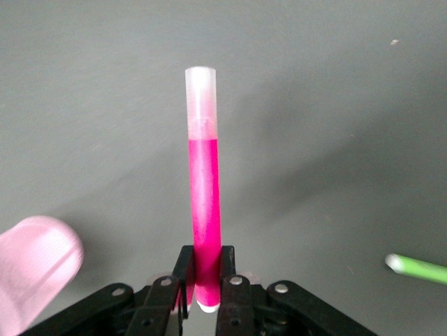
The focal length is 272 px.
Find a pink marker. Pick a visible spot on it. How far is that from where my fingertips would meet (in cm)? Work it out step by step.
Where the fingertips would meet: pixel (208, 273), depth ≈ 16.4 cm
Pink marker: pixel (204, 203), depth ≈ 14.2 cm
Ahead = object depth − fingertip depth = 14.2 − 16.4 = -2.2 cm
Right of the fingertips ≈ -0.1 cm
Down from the fingertips ≈ -4.5 cm
Distance = √(ahead² + right² + down²) = √((-2.2)² + (-0.1)² + (-4.5)²) = 5.0 cm
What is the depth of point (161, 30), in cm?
24.1
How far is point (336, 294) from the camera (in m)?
0.306
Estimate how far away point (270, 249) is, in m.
0.293
